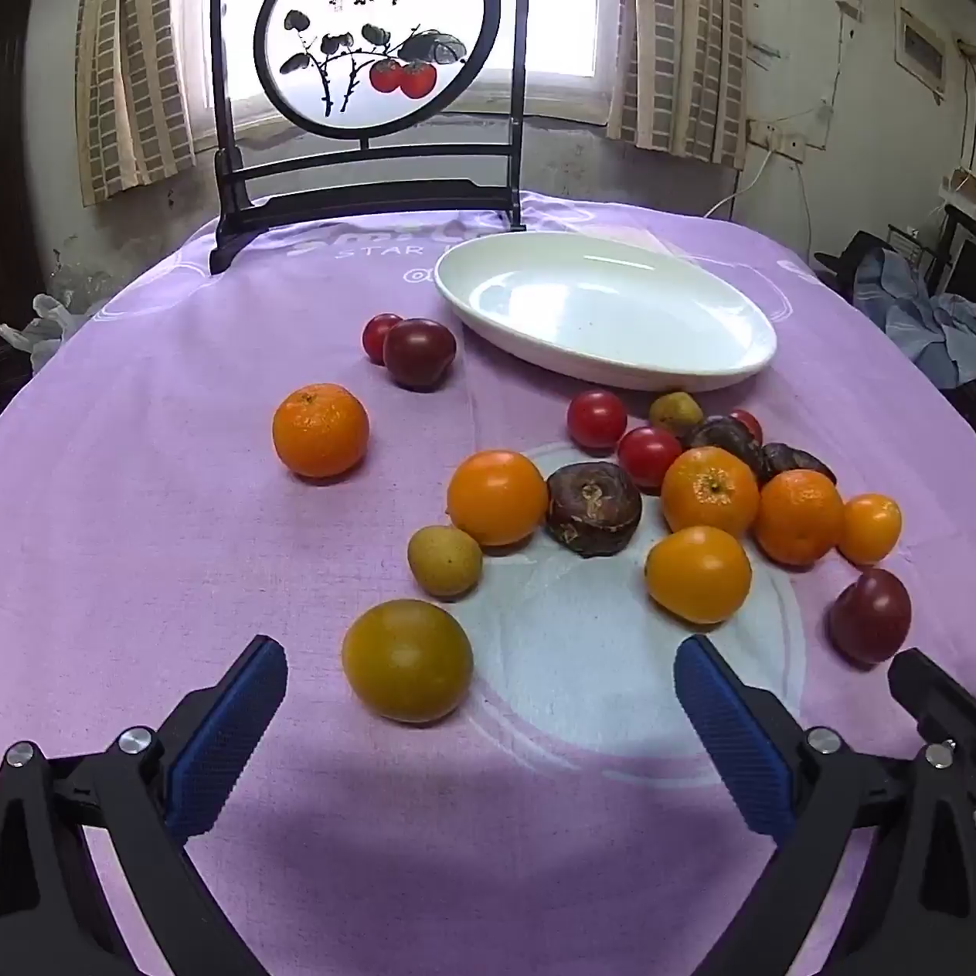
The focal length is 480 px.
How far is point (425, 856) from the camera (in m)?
0.114
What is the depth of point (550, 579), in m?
0.184
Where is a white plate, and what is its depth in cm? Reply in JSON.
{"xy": [591, 308], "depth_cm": 33.5}
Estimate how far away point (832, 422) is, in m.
0.264
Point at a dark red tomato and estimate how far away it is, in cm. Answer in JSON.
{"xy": [595, 413], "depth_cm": 21.9}
